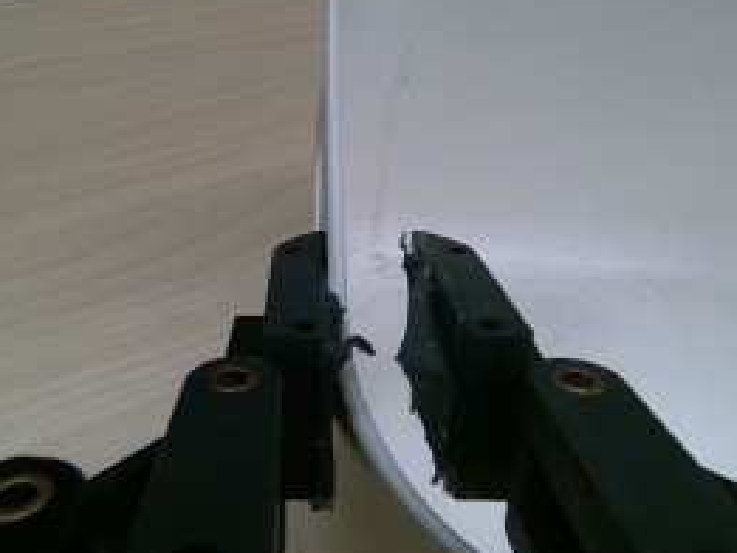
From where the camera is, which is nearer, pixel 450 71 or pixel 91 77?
pixel 450 71

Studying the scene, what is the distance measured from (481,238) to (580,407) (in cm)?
20.7

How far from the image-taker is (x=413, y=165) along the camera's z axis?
9.96 inches

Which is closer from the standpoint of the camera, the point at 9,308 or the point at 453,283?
the point at 453,283

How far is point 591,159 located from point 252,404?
23.8 centimetres

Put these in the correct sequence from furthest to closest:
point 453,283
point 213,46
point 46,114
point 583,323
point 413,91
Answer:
1. point 213,46
2. point 46,114
3. point 583,323
4. point 413,91
5. point 453,283

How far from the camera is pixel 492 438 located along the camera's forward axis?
0.08 metres

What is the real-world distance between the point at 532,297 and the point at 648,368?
0.05 metres

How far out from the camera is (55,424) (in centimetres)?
21.2

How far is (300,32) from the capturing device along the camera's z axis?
38.5 cm

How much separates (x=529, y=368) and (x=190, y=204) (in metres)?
0.23

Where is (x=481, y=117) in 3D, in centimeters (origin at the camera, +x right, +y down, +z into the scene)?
(4.5, -6.5, 25.0)

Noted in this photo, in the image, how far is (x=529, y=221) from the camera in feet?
0.92

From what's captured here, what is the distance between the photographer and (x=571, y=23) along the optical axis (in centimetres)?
23.4

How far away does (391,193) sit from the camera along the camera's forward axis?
0.25 meters

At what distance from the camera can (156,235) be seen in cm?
27.0

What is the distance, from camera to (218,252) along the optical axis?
0.882 ft

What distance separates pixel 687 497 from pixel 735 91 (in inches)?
9.96

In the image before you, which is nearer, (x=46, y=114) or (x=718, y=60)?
(x=718, y=60)

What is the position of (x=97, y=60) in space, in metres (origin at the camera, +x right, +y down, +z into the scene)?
(-0.158, -0.126, 0.340)

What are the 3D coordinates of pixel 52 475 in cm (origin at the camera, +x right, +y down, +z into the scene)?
(-3.3, 2.0, 6.1)

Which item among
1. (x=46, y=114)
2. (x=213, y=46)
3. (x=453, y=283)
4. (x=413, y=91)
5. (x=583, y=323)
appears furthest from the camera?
(x=213, y=46)
